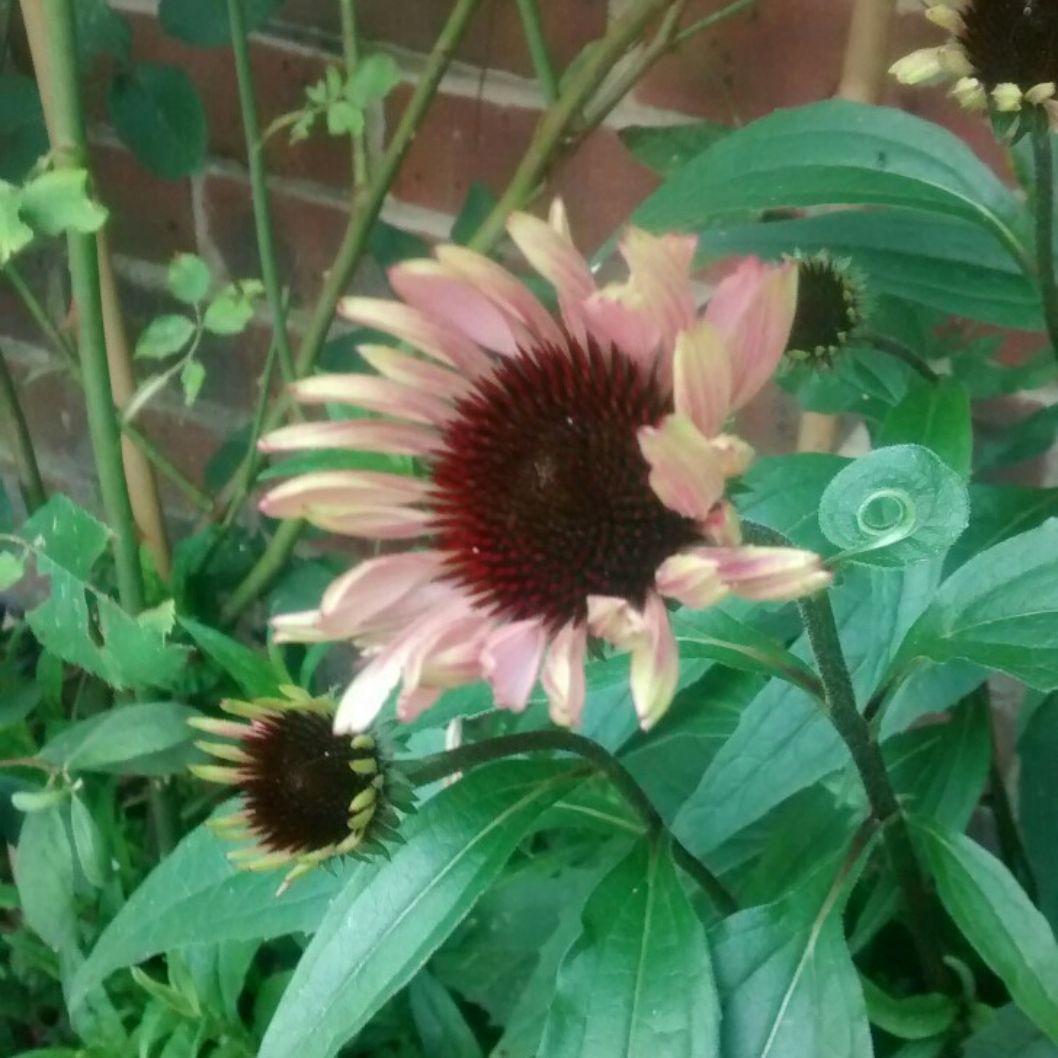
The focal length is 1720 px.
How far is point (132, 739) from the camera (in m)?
0.379
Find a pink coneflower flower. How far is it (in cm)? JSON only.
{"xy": [541, 471], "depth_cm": 26.0}
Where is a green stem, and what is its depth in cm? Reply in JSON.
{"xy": [874, 781], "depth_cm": 28.9}
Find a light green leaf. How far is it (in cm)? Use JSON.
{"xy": [637, 971], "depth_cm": 28.0}
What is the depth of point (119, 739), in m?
0.379
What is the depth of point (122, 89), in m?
0.448
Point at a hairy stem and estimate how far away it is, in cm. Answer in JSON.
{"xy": [599, 763], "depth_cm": 29.1}
